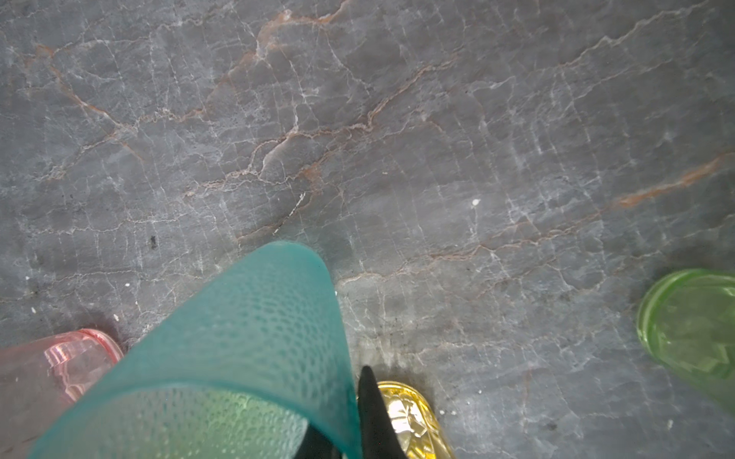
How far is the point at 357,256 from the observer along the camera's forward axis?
0.559 ft

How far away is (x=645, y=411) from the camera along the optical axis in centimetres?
16.0

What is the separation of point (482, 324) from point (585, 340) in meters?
0.06

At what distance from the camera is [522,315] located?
162 mm

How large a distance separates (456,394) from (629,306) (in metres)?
0.12

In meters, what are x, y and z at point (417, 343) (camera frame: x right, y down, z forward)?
(0.042, 0.070, 0.171)

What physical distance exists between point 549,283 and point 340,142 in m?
0.15

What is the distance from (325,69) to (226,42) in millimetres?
67

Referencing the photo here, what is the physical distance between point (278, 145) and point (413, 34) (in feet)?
0.34

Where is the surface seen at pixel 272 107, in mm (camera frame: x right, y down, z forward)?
(-53, -74, 167)

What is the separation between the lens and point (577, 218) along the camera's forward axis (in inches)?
6.06

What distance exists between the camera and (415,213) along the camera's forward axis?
0.16 meters

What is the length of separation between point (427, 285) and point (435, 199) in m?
0.05

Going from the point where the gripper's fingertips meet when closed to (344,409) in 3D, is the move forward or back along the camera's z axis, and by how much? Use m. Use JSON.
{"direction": "back", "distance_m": 0.026}

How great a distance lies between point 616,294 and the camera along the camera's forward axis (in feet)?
0.51

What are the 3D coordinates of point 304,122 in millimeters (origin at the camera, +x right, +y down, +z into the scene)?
(-32, -64, 166)

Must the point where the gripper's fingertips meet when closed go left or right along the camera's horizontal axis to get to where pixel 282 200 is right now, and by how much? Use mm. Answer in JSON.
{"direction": "left", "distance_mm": 48}

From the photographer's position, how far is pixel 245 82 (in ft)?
0.55

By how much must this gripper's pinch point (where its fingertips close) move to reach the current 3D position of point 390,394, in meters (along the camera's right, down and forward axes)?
(0.023, 0.050, 0.074)

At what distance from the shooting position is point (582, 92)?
14.8cm

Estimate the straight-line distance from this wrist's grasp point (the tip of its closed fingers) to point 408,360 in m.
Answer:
0.09

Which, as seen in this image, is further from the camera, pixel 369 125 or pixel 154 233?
pixel 154 233

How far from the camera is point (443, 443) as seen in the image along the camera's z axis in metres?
0.17

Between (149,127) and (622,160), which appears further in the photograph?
(149,127)
